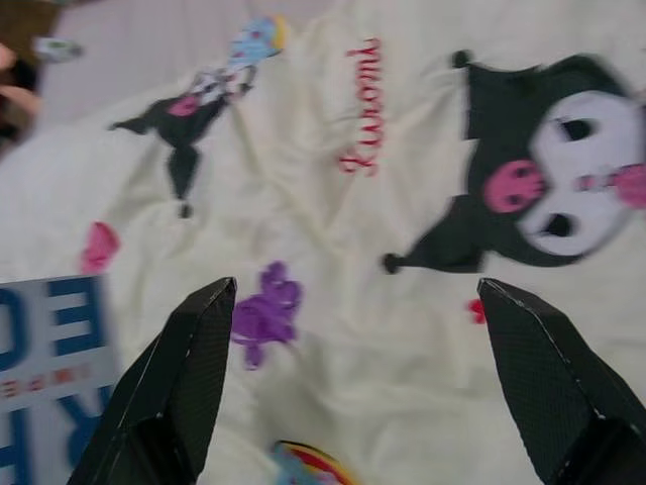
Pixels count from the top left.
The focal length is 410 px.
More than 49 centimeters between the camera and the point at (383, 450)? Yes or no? No.
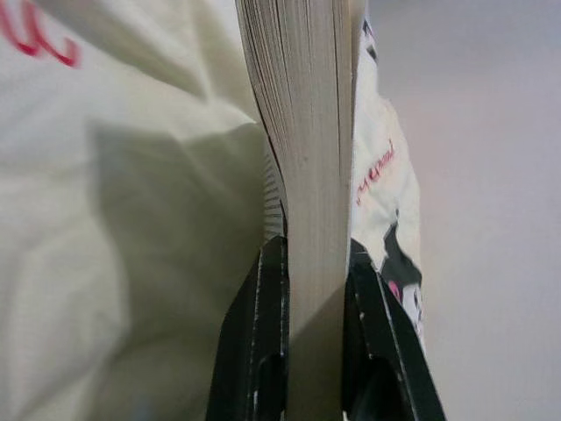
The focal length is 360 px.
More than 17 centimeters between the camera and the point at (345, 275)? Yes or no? No.
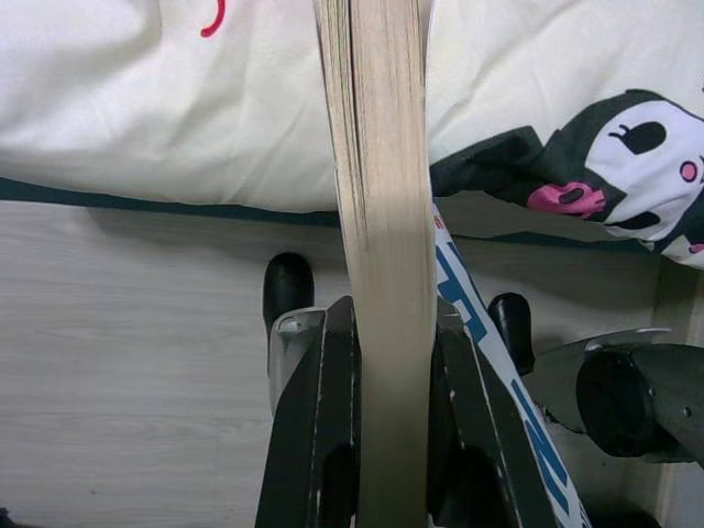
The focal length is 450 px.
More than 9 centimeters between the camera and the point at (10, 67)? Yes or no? Yes.
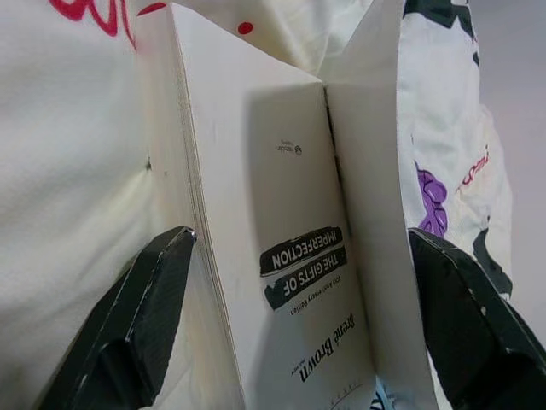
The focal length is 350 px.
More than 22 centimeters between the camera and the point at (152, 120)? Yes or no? No.
